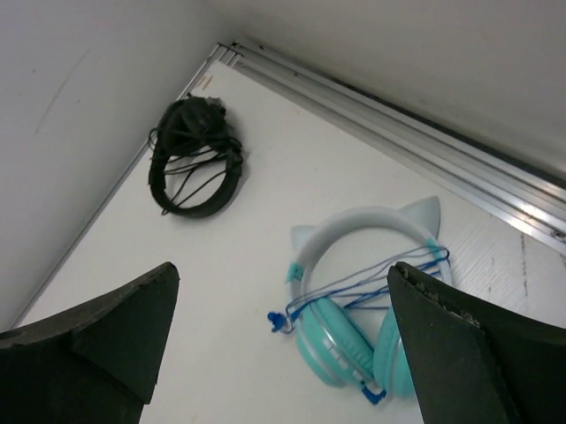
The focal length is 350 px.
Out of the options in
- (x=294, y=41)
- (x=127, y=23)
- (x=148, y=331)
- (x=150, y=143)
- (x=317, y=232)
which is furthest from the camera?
(x=150, y=143)

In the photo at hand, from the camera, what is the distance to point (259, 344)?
0.409 m

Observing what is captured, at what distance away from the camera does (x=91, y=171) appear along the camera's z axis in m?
0.674

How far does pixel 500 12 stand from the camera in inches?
8.94

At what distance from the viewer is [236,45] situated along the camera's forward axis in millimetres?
646

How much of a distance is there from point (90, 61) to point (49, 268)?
1.427 feet

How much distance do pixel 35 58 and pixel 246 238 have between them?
436 millimetres

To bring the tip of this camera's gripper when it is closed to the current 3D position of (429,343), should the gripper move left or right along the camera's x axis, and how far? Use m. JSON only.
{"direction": "right", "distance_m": 0.046}

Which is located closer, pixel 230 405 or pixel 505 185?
pixel 505 185

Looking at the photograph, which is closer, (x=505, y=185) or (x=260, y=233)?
(x=505, y=185)

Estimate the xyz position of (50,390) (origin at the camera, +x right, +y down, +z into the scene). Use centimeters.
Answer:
(-4.6, 3.5, 6.7)

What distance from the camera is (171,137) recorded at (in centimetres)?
50.7

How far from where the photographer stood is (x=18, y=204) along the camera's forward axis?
0.626 metres

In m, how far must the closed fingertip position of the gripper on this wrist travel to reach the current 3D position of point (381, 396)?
0.216

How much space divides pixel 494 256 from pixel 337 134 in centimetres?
22.7

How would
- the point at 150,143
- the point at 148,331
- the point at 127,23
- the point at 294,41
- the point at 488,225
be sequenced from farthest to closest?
the point at 150,143, the point at 127,23, the point at 294,41, the point at 488,225, the point at 148,331

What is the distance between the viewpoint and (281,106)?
0.508 meters

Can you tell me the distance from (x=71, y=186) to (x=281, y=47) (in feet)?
1.558

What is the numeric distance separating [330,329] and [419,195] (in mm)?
176

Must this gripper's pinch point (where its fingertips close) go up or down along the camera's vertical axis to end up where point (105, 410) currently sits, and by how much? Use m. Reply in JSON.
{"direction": "down", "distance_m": 0.027}

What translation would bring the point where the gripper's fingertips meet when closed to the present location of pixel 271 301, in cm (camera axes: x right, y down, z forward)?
(-1.6, 8.2, 26.9)

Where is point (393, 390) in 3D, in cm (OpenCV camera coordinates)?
(8.4, 14.1, 27.5)

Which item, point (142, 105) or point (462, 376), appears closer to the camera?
point (462, 376)

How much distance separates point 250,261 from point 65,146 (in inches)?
17.07

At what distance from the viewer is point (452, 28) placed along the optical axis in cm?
26.9

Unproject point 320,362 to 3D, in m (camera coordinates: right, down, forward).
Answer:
(0.028, 0.126, 0.294)

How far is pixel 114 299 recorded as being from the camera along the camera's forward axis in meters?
0.098
